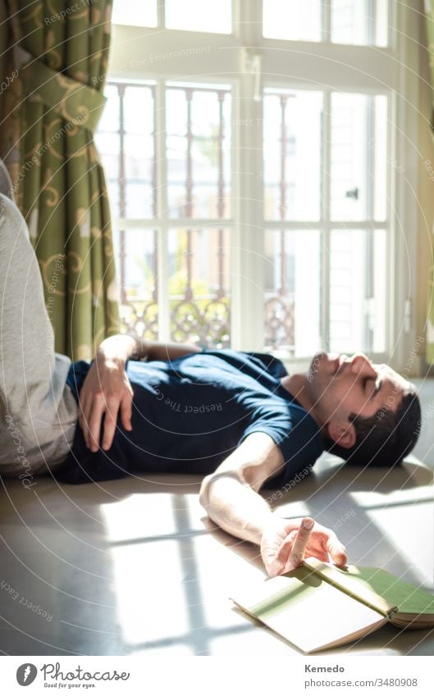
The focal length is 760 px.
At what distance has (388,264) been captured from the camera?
2.68 m

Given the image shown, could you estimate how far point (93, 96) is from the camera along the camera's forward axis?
207 centimetres

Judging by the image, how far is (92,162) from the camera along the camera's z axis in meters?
2.10

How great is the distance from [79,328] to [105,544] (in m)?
1.04

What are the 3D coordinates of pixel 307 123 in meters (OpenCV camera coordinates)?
(0.31, -0.76, 2.56)

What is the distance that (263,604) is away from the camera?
0.94 meters

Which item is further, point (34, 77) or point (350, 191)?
point (350, 191)

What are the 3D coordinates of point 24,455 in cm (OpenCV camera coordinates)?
(-35, 19, 137)

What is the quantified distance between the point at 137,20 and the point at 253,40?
14.6 inches

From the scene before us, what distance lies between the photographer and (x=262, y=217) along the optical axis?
2.43 metres

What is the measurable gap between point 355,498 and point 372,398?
0.23 metres

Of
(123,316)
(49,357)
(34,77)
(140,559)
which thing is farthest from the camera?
(123,316)

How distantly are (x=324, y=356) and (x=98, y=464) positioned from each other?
508mm

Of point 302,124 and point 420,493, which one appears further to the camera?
point 302,124

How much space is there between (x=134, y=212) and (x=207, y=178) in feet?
1.38

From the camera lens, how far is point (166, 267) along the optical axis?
2393mm

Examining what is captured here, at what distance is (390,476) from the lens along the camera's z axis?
1.51 meters

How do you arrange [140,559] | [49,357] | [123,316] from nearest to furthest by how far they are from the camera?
[140,559]
[49,357]
[123,316]

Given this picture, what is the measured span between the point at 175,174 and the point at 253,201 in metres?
0.87

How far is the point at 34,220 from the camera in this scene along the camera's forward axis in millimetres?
2059

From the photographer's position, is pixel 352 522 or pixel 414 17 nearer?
pixel 352 522

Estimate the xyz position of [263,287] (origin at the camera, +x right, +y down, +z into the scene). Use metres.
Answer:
(0.15, -0.20, 2.47)

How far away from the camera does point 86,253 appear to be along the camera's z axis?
2109 millimetres
